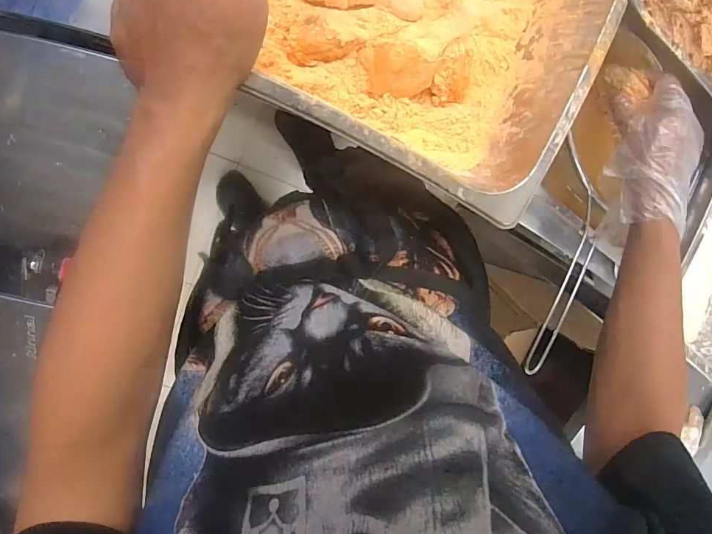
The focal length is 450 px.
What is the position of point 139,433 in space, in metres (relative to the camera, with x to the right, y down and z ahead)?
(-0.130, 0.100, 0.238)

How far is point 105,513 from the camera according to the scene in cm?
18.6

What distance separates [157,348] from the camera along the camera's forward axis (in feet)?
0.841

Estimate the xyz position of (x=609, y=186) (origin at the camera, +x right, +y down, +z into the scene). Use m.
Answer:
(0.250, -0.083, 0.391)

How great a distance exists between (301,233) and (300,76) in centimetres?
13.6

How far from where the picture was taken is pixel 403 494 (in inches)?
4.54

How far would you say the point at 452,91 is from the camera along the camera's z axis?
0.417 meters

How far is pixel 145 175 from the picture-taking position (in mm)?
234

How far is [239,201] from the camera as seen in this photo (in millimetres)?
1247

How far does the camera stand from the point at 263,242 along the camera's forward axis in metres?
0.370

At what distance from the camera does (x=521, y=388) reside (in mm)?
264

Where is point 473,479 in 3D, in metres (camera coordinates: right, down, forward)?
(0.036, 0.062, 0.121)

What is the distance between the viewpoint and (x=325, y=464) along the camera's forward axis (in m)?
0.143
